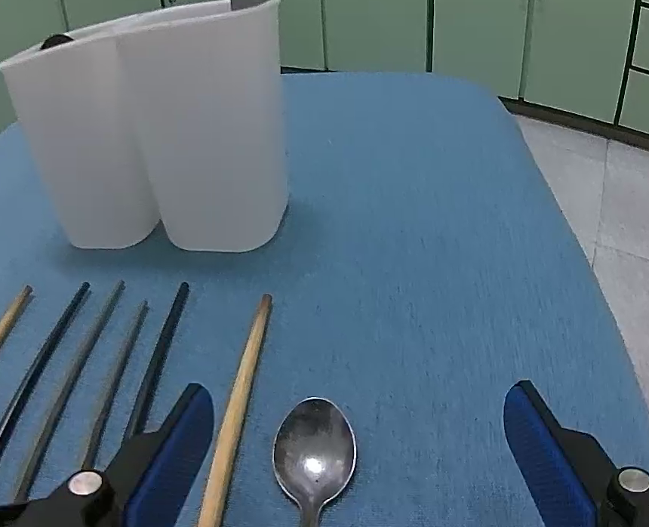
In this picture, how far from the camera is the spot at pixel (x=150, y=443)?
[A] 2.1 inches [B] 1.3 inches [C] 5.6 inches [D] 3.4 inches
[D]

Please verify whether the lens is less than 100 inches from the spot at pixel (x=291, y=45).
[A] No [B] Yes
[B]

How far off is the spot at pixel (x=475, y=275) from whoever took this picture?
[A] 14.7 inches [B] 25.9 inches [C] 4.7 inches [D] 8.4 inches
[D]

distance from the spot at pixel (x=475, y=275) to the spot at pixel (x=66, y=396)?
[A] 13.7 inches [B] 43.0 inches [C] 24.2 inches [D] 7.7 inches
[D]

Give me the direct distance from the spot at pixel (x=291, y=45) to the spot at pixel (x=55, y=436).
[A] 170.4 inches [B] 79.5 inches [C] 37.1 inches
[B]

